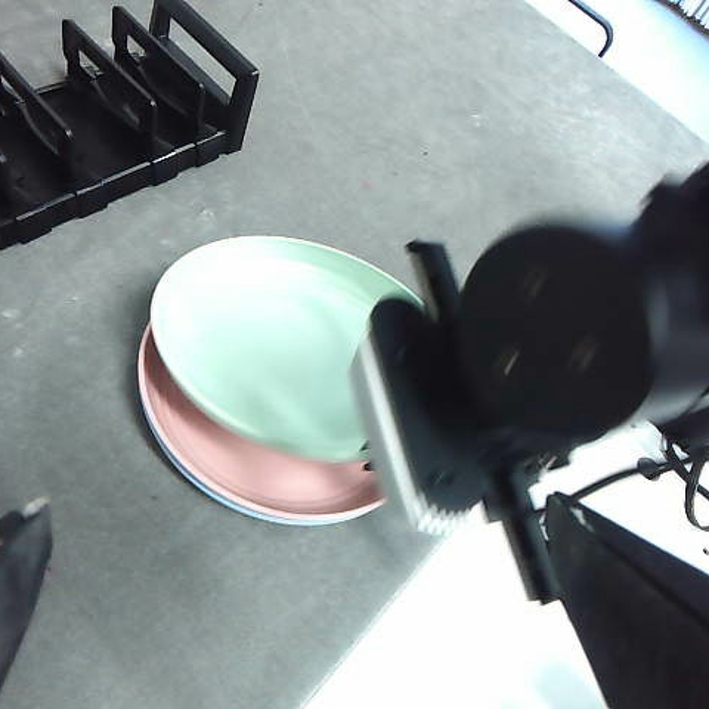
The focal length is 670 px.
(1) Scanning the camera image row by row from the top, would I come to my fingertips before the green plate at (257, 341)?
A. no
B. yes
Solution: A.
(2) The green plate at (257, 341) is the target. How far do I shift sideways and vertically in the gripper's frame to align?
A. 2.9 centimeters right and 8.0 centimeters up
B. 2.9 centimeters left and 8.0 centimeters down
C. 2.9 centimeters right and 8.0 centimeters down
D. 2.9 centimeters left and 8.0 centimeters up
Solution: B.
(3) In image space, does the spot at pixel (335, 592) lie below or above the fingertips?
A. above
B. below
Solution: B.
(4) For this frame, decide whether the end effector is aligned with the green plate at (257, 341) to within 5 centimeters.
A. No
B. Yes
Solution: A.
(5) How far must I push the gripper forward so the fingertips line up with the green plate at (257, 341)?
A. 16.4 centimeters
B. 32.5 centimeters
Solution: B.
